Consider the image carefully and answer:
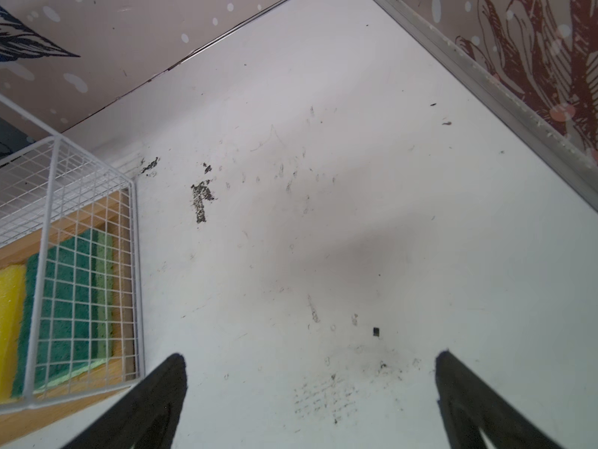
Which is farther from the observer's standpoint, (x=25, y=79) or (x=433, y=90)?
(x=25, y=79)

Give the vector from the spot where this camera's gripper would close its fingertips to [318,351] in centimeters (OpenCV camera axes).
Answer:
(1.2, 4.1, 9.7)

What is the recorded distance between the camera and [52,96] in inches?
14.83

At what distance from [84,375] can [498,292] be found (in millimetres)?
332

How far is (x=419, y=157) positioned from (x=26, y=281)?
37.6cm

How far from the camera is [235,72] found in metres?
0.330

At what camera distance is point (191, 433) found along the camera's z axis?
197mm

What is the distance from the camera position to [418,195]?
0.213 metres

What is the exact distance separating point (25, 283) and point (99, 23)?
30.9 cm

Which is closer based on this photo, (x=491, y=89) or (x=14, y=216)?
(x=491, y=89)

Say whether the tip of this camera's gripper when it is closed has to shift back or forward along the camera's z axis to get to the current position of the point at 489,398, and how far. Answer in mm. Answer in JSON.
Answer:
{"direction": "back", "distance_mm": 27}

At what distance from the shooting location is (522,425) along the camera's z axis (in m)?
0.060

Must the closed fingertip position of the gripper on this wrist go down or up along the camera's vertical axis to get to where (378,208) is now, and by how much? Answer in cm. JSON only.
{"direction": "up", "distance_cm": 6.2}

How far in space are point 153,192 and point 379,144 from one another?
251 mm

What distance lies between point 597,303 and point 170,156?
0.400m

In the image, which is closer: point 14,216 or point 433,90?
point 433,90

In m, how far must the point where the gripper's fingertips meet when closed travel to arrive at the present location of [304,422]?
0.116

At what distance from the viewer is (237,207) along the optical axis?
25.7cm

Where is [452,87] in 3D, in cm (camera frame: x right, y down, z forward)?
(15.1, -12.6, 23.9)

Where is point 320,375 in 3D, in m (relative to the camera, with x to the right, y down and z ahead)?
(0.016, 0.103, 0.186)

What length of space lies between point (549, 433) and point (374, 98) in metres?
0.276

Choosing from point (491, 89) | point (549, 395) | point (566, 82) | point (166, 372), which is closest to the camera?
point (166, 372)

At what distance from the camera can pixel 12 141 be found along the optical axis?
401 mm

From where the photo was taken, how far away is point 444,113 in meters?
0.232

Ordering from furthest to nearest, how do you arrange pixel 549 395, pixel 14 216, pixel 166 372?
pixel 14 216
pixel 549 395
pixel 166 372

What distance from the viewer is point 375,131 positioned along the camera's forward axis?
0.805ft

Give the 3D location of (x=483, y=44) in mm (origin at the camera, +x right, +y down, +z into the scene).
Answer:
(209, -191, 271)
